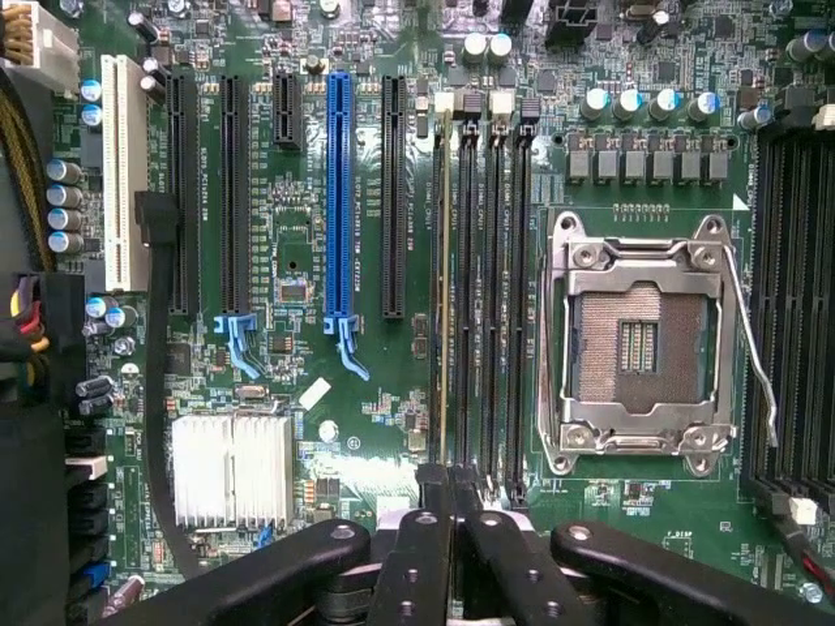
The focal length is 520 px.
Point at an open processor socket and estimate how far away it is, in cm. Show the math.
Location: (639, 341)
Opposite edges: (636, 453), (640, 240)
Apparent size = √((640 − 636)² + (453 − 240)²) = 213 px
True size ≈ 8.3 cm
Distance = focal length × true size / apparent size = 520 × 8.3 / 213 = 20.3 cm
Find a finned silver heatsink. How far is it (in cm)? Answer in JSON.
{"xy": [232, 470], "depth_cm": 20.0}
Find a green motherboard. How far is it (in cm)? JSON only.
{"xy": [339, 417], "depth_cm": 20.6}
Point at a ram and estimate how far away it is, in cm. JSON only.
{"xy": [441, 281], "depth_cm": 20.0}
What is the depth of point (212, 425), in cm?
20.0
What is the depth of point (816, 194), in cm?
19.6
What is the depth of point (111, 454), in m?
0.209
